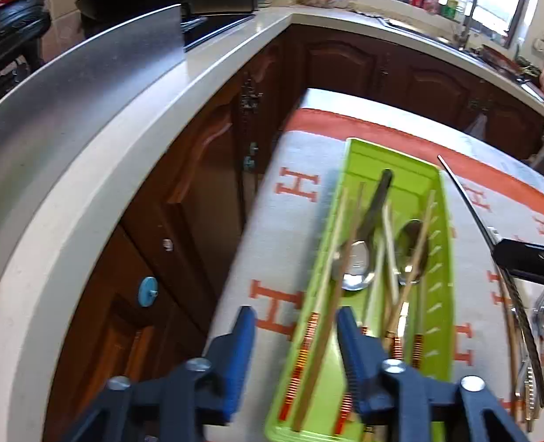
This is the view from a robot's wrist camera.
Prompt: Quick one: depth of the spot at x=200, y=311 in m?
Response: 0.481

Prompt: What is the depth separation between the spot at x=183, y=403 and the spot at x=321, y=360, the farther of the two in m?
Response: 0.123

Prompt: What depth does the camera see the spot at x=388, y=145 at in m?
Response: 0.369

